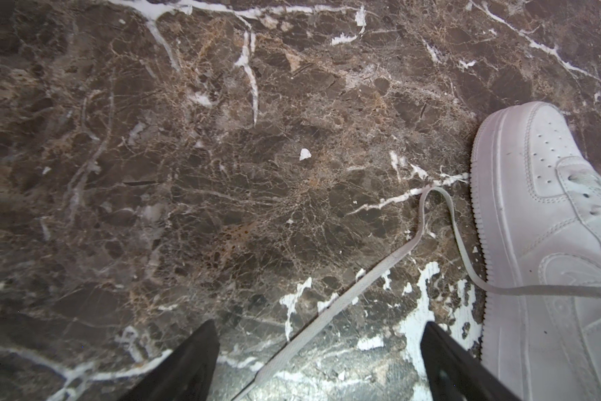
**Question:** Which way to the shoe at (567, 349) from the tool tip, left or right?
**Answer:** right

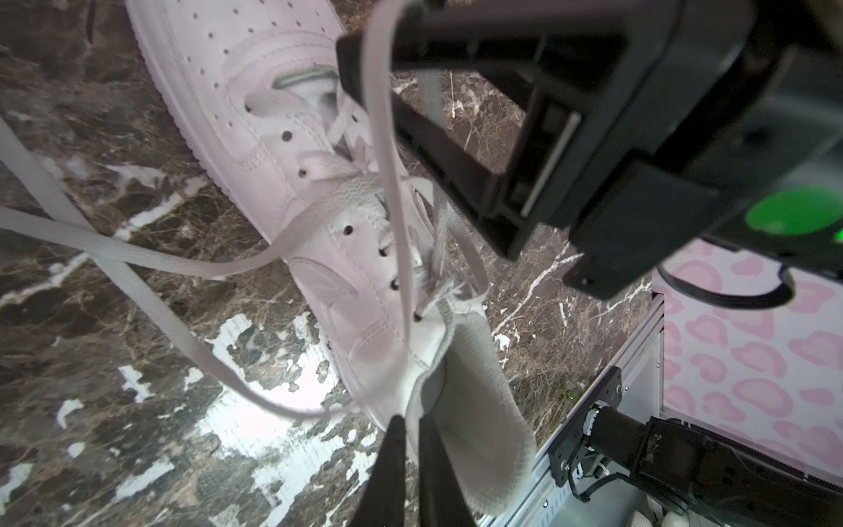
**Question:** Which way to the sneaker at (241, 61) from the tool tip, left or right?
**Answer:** left

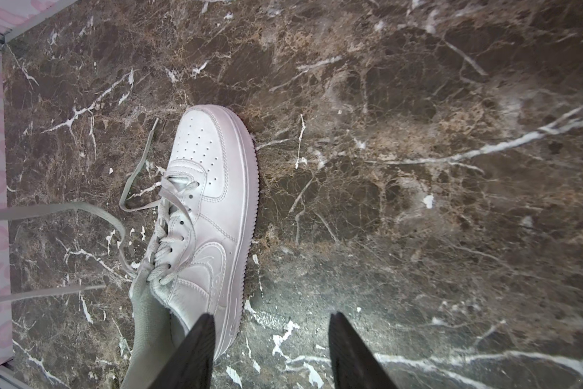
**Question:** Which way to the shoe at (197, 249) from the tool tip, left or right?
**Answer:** left

